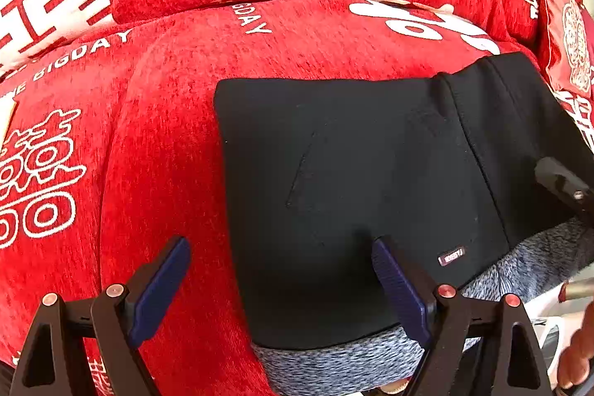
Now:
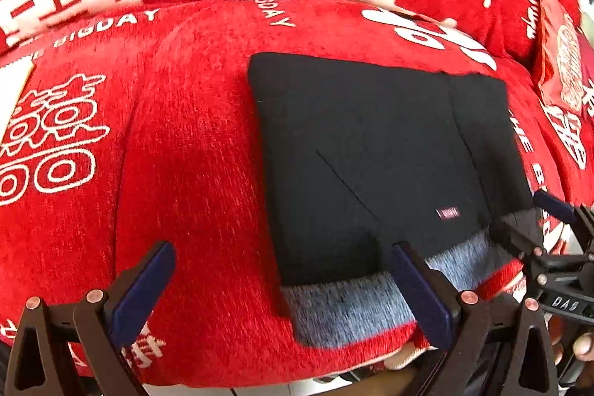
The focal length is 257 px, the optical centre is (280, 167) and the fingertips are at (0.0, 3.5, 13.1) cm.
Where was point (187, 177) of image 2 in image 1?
[156, 222]
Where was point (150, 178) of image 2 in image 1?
[124, 221]
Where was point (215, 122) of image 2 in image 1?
[180, 160]
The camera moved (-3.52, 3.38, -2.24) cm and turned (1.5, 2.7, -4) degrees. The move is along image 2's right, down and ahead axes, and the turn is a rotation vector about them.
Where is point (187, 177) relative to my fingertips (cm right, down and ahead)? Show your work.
Same point in image 1: (156, 222)
Lens distortion: too large to triangulate
Depth ~ 20.9 cm
Right of the camera ~ -7.9 cm
Down from the camera ~ 0.8 cm
From the fingertips = (right, down, depth) - fingertips = (-7.9, 0.8, 20.9) - (0.0, 3.5, 13.1) = (-7.9, -2.7, 7.8) cm
Between the fingers? no
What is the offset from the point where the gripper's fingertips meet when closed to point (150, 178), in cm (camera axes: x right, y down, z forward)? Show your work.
Same point in image 1: (124, 221)
Lens distortion: too large to triangulate
Depth ~ 20.9 cm
Right of the camera ~ -11.6 cm
Down from the camera ~ 0.9 cm
From the fingertips = (right, down, depth) - fingertips = (-11.6, 0.9, 20.9) - (0.0, 3.5, 13.1) = (-11.6, -2.6, 7.8) cm
Between the fingers? no
